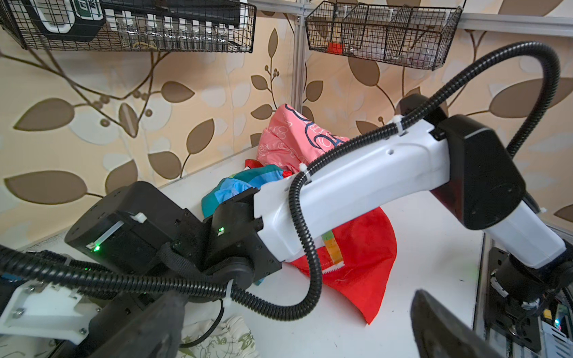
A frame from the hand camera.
Of point column 356, row 144 and point column 354, row 263, nearest the camera position is point column 356, row 144.
In the real scene, point column 559, row 193 and point column 356, row 144 are separated by 70.4 centimetres, point to point.
The image puts point column 205, row 106 at a depth of 66.2 centimetres.
Given point column 474, row 132 and point column 182, row 191, the farther one from the lens is point column 182, row 191.
Along the camera's viewing axis, point column 46, row 195 is 48.0 centimetres out.
The distance between the lens and point column 559, row 193 is 53.7 centimetres.
Point column 205, row 106 lies at a distance from point column 474, row 132 of about 64.2 centimetres.
